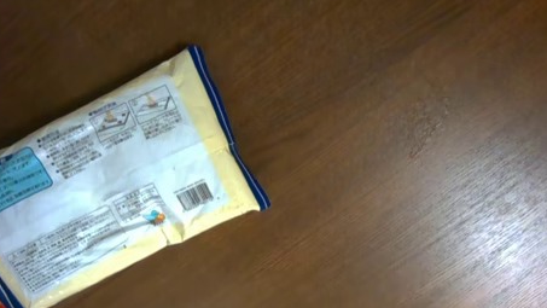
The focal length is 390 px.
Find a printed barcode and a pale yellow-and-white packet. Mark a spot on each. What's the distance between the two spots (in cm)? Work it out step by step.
Printed barcode: at (195, 196), depth ≈ 30.5 cm
Pale yellow-and-white packet: at (93, 186), depth ≈ 29.9 cm
Offset in the image plane ≈ 7.7 cm
Depth offset = 30.5 − 29.9 = 0.6 cm
Total distance = √(offset in the image plane² + depth offset²) = √(7.7² + 0.6²) = 7.7 cm
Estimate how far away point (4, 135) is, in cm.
31.4
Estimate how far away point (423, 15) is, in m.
0.321
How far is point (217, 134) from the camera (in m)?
0.300
